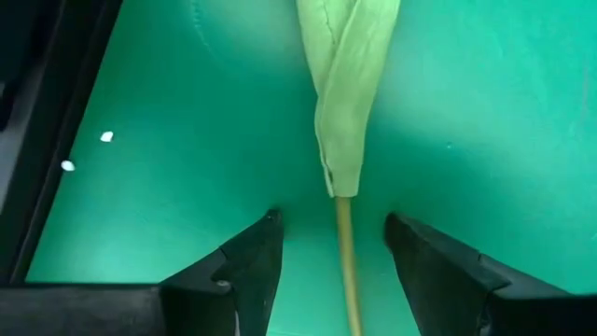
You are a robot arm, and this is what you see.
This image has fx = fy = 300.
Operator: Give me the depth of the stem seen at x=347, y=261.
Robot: 109 millimeters
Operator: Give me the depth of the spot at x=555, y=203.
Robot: 101 millimeters
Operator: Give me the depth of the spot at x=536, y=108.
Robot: 95 millimeters
